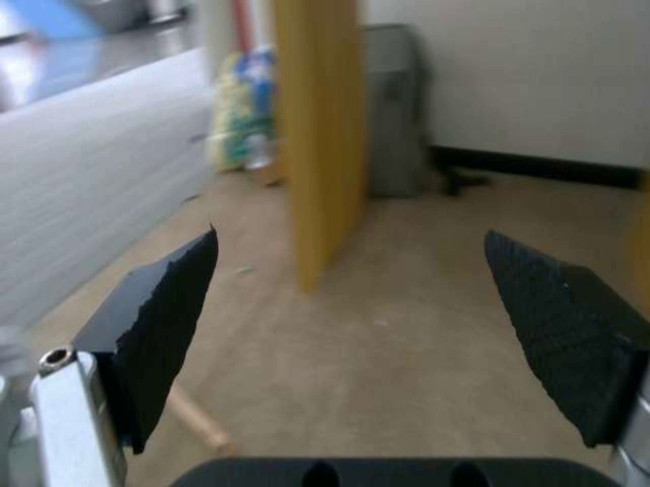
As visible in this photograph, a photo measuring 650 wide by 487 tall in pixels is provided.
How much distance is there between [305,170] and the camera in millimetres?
679

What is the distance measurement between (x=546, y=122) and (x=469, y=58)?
10.72 inches

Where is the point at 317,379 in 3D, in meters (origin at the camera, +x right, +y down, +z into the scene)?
(-0.017, 0.191, 0.607)

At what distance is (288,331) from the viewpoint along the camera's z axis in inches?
27.29

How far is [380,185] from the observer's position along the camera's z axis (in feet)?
3.348

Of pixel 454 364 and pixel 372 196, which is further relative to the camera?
pixel 372 196

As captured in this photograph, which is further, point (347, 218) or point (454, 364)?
point (347, 218)

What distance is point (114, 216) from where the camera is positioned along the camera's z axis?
1119 mm

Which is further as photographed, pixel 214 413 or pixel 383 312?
pixel 383 312

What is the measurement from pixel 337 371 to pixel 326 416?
7.4 centimetres

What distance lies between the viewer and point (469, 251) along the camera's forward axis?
82.0 centimetres

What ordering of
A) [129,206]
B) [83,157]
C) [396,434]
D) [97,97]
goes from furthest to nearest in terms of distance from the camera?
[97,97], [83,157], [129,206], [396,434]

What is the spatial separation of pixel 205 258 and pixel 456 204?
96.6 centimetres

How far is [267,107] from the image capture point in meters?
1.169

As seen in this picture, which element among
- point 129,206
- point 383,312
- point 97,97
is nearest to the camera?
point 383,312

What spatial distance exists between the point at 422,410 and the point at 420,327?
15.1 centimetres

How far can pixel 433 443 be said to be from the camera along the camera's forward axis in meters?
0.508

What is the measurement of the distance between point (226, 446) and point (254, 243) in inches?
18.75

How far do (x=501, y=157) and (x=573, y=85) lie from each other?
0.230 m

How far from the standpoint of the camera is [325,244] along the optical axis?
0.818m

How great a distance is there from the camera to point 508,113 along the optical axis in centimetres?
101.4

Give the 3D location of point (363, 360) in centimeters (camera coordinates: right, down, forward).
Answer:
(7.1, 17.0, 62.6)

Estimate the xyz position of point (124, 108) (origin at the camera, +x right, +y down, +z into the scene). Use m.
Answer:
(-1.303, -0.651, 2.101)
